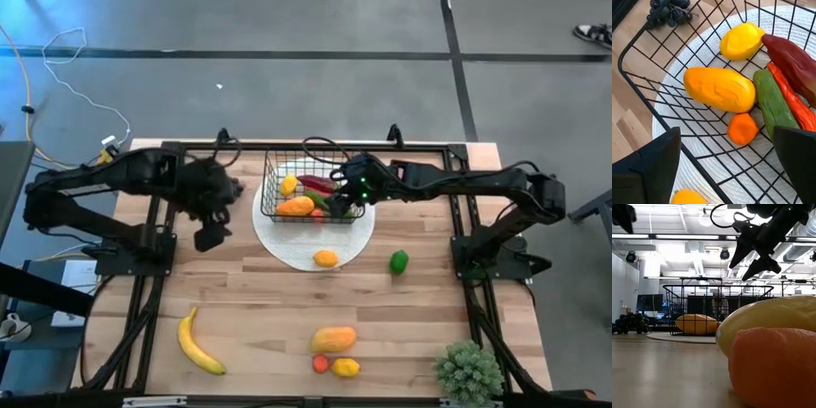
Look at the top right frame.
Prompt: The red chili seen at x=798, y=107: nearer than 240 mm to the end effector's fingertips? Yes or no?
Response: Yes

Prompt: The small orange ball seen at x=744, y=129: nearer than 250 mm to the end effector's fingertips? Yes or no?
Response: Yes

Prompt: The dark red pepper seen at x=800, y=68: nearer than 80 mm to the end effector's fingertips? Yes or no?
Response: No

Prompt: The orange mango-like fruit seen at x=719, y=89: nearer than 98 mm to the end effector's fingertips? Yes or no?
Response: No

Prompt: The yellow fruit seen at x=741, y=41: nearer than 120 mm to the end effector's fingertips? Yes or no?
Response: No

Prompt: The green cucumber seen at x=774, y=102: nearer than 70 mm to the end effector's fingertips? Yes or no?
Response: No

